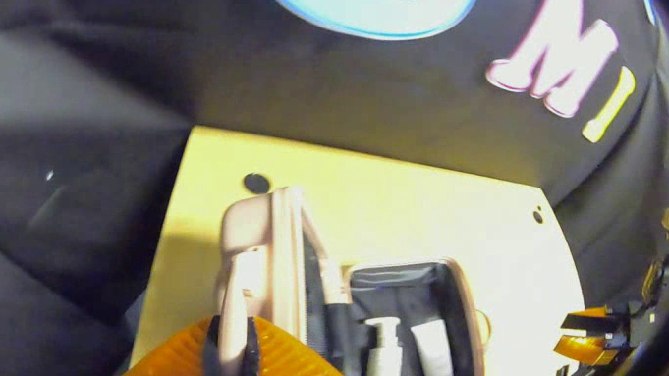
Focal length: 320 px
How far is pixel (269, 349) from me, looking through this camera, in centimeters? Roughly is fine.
11 centimeters
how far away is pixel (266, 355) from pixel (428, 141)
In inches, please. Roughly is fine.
26 inches
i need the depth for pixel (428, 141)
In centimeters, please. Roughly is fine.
69 centimeters
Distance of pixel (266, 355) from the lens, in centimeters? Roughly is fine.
11 centimeters
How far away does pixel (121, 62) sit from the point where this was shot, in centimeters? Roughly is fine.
38 centimeters
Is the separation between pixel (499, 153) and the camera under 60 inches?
yes
